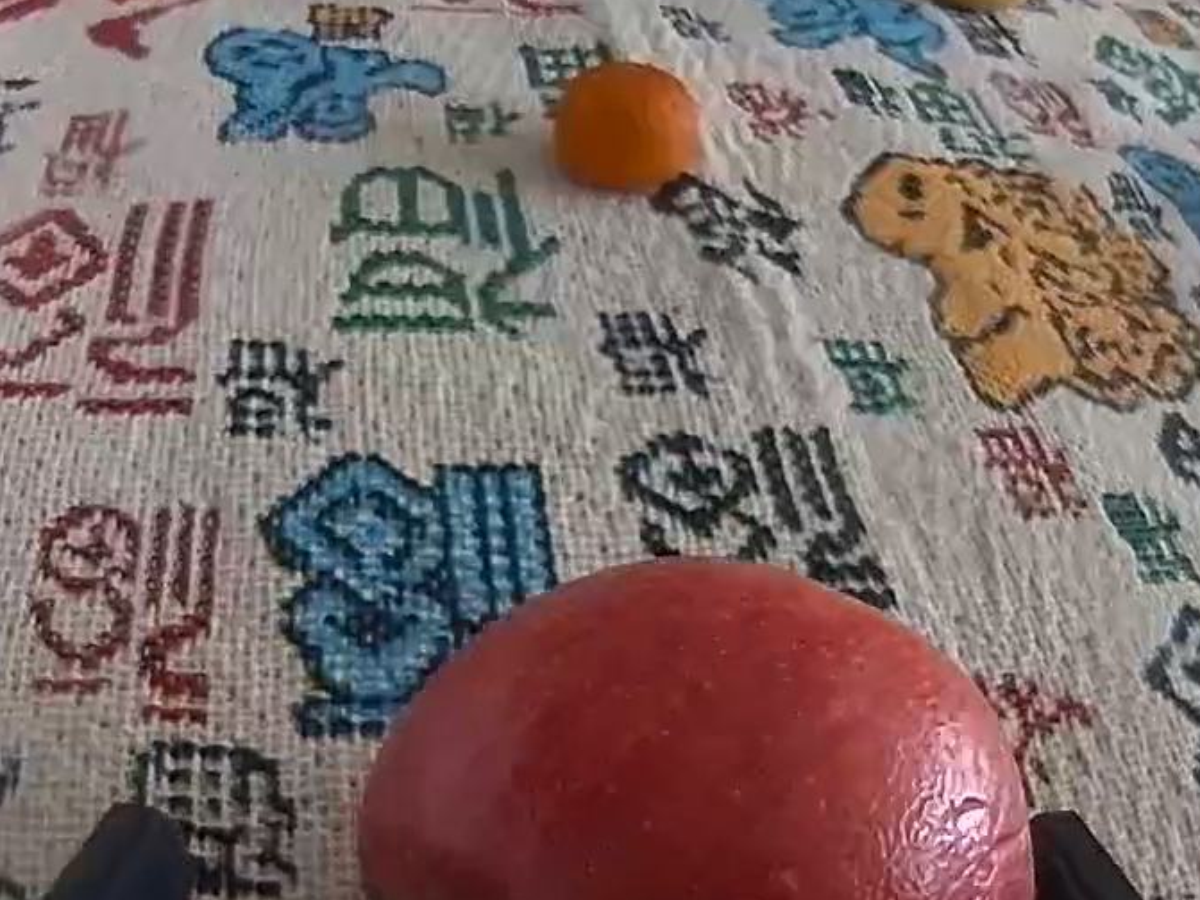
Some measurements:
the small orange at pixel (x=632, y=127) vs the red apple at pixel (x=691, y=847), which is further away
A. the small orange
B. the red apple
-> A
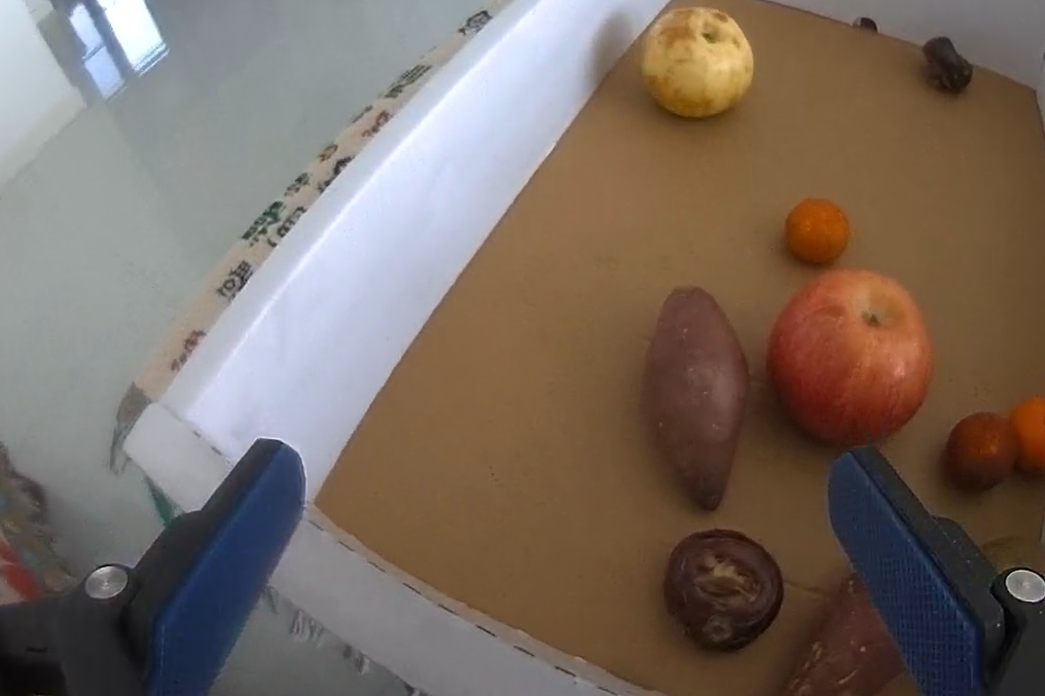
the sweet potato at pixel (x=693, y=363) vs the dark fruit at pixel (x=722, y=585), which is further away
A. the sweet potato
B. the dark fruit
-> A
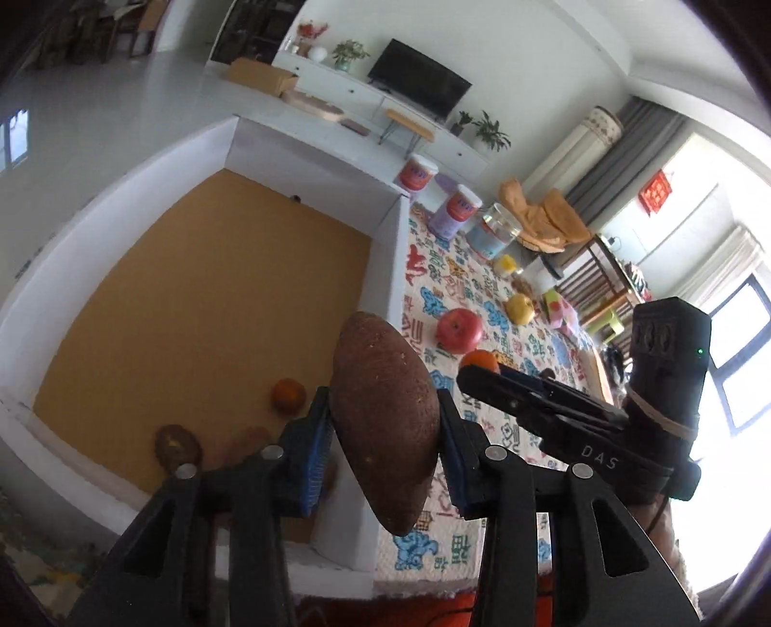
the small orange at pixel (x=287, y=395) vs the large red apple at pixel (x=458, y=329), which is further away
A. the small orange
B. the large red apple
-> B
